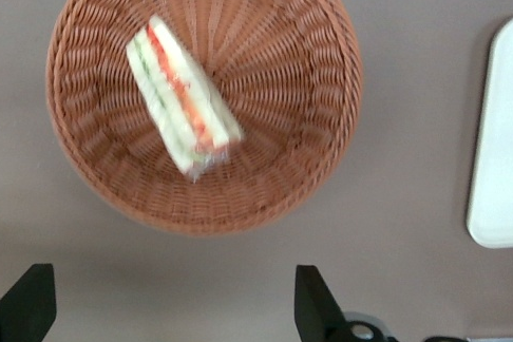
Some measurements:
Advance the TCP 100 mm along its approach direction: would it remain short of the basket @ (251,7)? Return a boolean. True
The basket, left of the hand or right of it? Right
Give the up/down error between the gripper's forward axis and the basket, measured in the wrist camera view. 139 mm up
